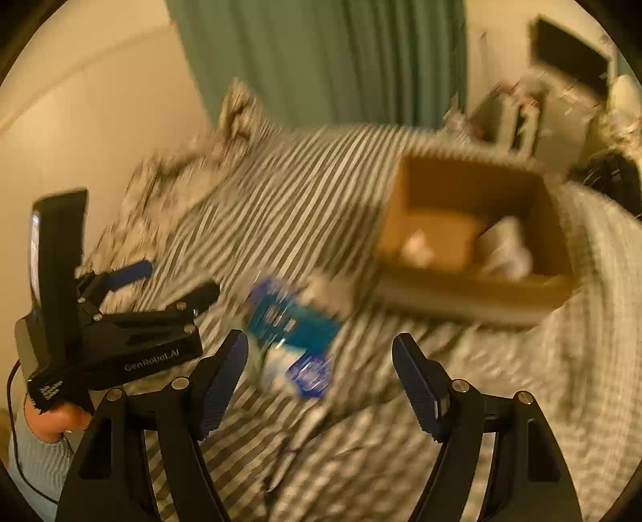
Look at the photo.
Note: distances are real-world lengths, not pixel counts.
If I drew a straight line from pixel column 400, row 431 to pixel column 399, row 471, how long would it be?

Around 4.6 cm.

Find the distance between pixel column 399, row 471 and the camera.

Around 14.2 cm.

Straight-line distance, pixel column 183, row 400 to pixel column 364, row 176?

Around 46.1 cm.

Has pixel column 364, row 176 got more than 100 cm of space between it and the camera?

Nope.

